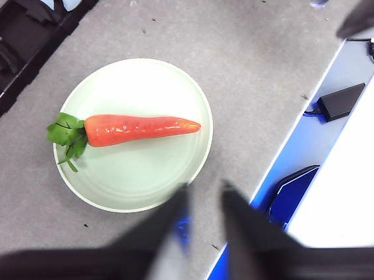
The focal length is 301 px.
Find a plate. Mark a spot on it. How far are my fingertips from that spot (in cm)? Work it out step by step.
Where the fingertips would meet: pixel (205, 189), depth ≈ 13.3 cm
Plate: pixel (134, 167), depth ≈ 38.3 cm
Ahead = object depth − fingertip depth = 38.3 − 13.3 = 25.0 cm
Right of the fingertips ≈ -9.1 cm
Down from the fingertips ≈ 2.3 cm
Straight-line distance = √(ahead² + right² + down²) = √(25.0² + (-9.1)² + 2.3²) = 26.7 cm
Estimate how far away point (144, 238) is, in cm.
8.3
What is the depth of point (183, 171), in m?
0.377
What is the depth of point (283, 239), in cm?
8.2
